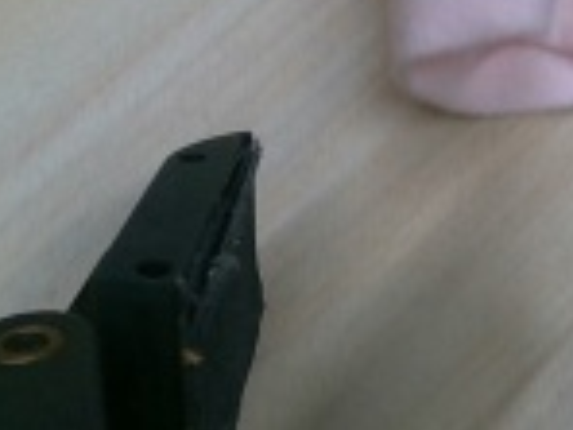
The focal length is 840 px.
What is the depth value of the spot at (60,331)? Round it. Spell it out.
Seven centimetres
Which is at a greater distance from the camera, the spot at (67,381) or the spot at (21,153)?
The spot at (21,153)
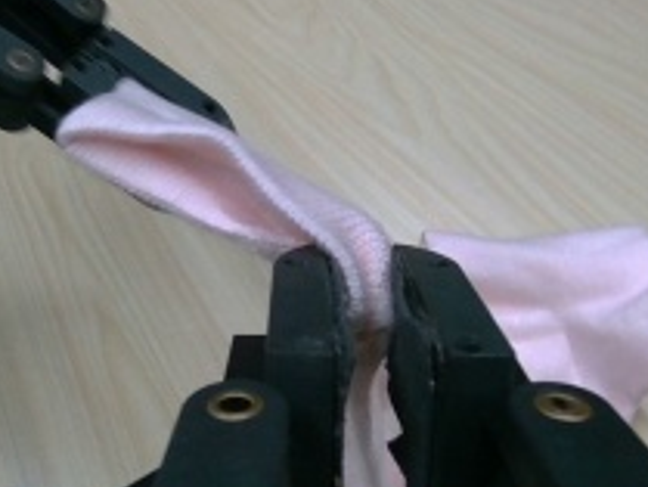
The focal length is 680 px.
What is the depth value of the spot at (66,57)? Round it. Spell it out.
Sixteen centimetres
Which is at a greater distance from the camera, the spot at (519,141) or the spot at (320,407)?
The spot at (519,141)
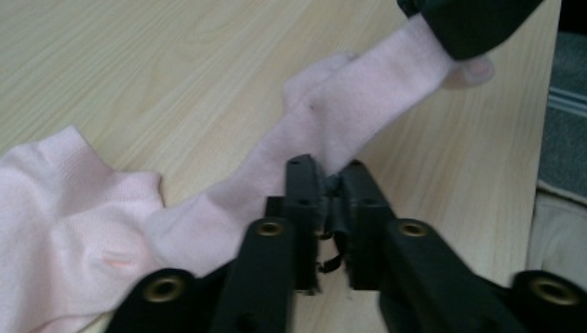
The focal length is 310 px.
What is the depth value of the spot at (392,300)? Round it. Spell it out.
Seven centimetres
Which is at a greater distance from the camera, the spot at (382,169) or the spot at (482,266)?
The spot at (382,169)
